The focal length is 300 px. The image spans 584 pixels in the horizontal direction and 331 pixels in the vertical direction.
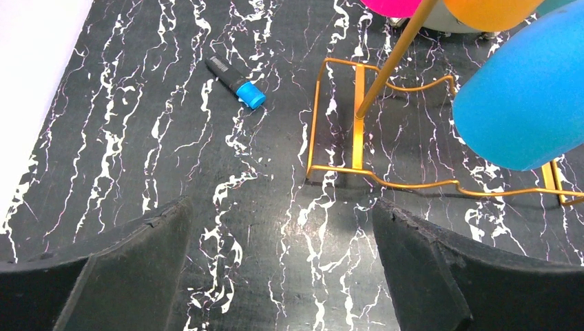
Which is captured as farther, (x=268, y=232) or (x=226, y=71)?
(x=226, y=71)

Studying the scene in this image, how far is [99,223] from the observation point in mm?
352

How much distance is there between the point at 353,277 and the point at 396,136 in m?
0.197

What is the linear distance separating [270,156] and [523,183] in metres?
0.344

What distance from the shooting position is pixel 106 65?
426mm

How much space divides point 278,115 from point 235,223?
0.158 meters

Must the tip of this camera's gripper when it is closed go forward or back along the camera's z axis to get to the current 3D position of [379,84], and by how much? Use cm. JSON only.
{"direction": "forward", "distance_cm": 14.6}

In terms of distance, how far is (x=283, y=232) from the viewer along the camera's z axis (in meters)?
0.360

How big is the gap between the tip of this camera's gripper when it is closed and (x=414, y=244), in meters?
0.068

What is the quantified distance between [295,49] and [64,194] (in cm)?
36.8

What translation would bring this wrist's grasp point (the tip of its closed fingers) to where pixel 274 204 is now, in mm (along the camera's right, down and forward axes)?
(-13, 27, 221)

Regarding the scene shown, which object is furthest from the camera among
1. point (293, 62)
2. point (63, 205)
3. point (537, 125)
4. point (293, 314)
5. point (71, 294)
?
point (293, 62)

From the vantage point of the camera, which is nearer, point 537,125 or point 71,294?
point 71,294

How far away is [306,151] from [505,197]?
0.270 meters

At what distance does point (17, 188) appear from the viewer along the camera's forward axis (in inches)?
14.21

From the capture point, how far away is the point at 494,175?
399mm

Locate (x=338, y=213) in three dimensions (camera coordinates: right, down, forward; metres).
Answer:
(0.065, 0.056, 0.371)

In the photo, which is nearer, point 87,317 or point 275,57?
point 87,317

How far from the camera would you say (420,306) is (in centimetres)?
9.7

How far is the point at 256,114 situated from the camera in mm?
411

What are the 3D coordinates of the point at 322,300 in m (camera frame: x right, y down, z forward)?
(0.041, 0.149, 0.337)

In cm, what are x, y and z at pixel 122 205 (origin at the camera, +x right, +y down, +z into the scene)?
(-19.9, 4.5, 36.0)

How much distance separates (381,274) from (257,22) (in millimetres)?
405

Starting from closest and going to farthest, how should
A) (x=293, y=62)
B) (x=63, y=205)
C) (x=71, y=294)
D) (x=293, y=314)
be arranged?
(x=71, y=294)
(x=293, y=314)
(x=63, y=205)
(x=293, y=62)

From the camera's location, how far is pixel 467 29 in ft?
1.464

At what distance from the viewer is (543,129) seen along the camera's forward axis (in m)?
0.178

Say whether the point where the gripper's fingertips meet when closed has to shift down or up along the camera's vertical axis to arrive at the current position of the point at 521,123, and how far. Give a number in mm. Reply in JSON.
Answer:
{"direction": "up", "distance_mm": 46}
